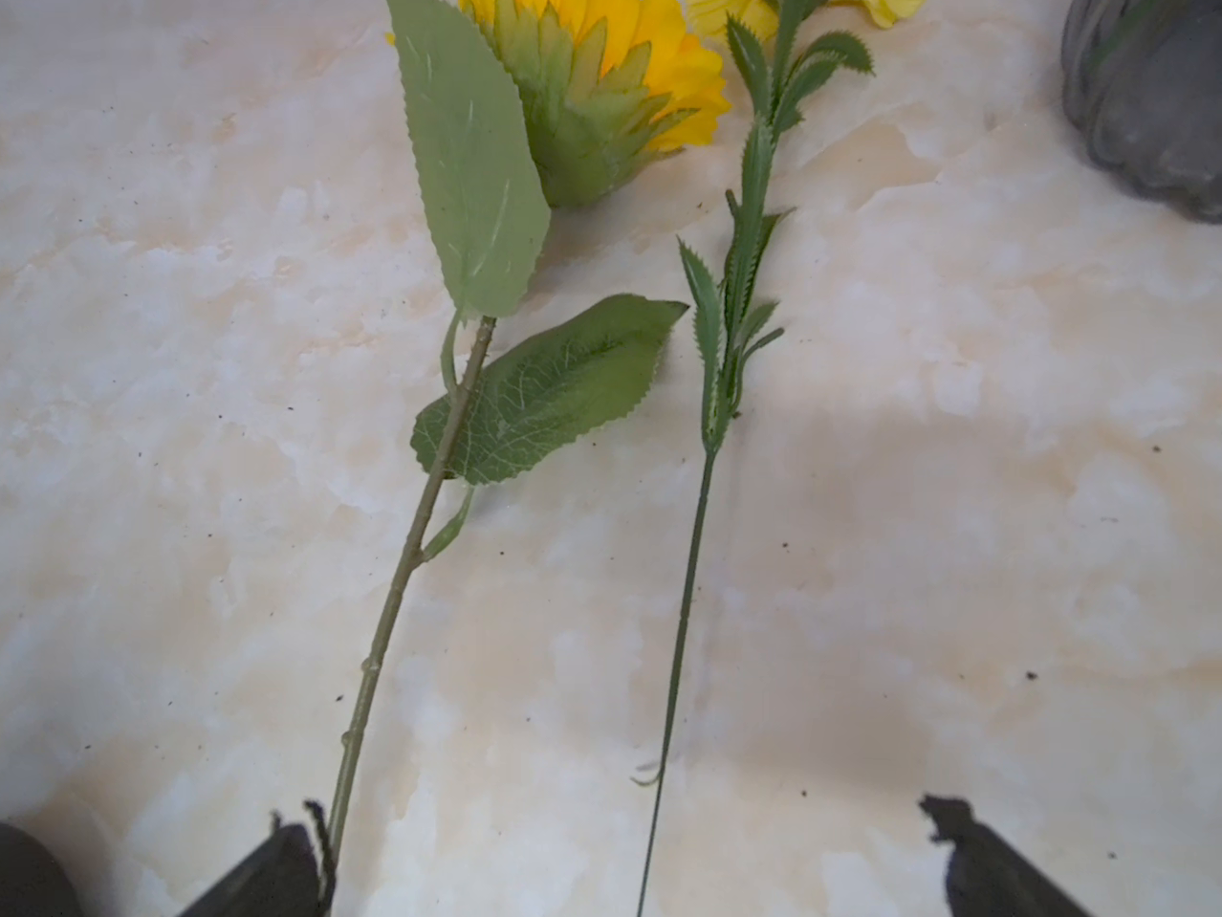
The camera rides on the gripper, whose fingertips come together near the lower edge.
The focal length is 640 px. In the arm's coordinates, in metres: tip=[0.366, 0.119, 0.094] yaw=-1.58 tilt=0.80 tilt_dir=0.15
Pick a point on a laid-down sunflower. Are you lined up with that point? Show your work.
Laid-down sunflower: pixel (616, 74)
Where the gripper would land if it went straight down: (682, 813)
Gap right in the image ≈ -0.011 m
Gap up in the image ≈ 0.179 m
Image right, in the arm's axes = (cos(yaw), sin(yaw)) = (cos(-1.58), sin(-1.58)) = (-0.009, -1.000)
Image up, in the arm's axes = (-sin(yaw), cos(yaw)) = (1.000, -0.009)
Move = gap right * image right + gap up * image up = -0.011 * (-0.009, -1.000) + 0.179 * (1.000, -0.009) = (0.179, 0.009) m
New position = tip + move = (0.366, 0.119) + (0.179, 0.009) = (0.545, 0.128) m
Distance to move = sqrt(0.179^2 + 0.009^2) = 0.179 m
Lined up (within 0.02 m)? 0.179 >= 0.02, so no
